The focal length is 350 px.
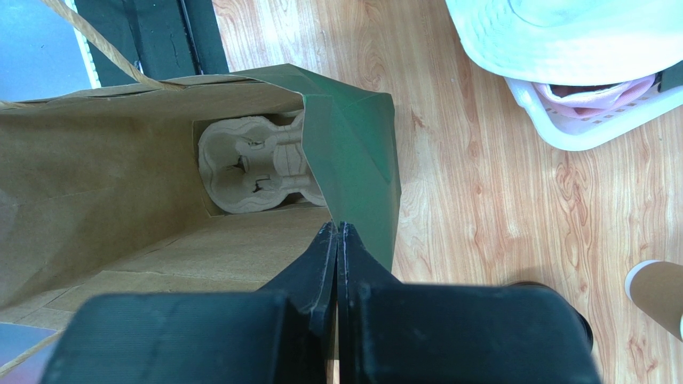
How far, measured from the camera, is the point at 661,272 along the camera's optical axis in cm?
38.5

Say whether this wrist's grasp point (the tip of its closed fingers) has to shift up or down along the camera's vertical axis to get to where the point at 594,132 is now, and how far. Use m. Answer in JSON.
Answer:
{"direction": "up", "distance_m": 0.068}

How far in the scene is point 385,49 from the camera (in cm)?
39.2

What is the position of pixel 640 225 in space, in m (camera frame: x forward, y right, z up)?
(0.408, 0.363, -0.042)

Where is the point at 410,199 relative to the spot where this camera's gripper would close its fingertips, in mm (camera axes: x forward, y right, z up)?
(269, 90, 7)

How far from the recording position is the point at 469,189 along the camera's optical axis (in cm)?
41.3

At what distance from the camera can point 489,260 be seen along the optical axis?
42.6cm

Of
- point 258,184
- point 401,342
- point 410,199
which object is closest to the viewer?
point 401,342

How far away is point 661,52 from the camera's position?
0.25 meters

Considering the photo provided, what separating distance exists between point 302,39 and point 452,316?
16.16 inches

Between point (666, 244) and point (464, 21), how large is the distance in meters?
0.38

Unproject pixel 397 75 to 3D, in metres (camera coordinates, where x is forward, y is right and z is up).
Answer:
(0.396, 0.070, 0.133)

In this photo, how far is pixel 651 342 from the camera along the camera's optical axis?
0.43 m

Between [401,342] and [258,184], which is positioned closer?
[401,342]

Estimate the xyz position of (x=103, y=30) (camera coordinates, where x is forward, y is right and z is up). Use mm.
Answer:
(399, -274, 188)

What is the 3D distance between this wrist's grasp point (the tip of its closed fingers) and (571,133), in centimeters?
26.0

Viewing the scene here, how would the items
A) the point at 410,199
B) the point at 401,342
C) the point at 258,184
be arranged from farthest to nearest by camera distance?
1. the point at 410,199
2. the point at 258,184
3. the point at 401,342

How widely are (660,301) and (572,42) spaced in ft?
1.02

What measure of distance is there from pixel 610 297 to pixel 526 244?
128mm

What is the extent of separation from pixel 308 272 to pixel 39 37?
1.672 ft

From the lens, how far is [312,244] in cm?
11.5

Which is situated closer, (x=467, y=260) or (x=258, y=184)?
(x=258, y=184)

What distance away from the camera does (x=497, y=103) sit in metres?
0.40

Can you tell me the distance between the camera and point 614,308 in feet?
1.40

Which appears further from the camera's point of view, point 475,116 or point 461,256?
point 461,256

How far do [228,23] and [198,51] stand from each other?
5.0cm

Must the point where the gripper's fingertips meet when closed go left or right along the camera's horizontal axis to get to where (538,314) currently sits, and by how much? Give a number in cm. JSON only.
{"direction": "right", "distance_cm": 2.0}
